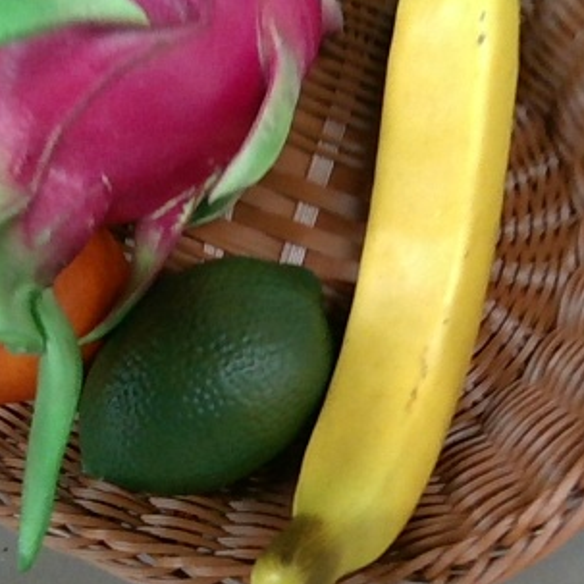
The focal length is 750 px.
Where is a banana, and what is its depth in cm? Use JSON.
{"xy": [450, 81], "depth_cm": 20.9}
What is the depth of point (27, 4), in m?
0.154
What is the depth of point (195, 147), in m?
0.199
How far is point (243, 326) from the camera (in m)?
0.209
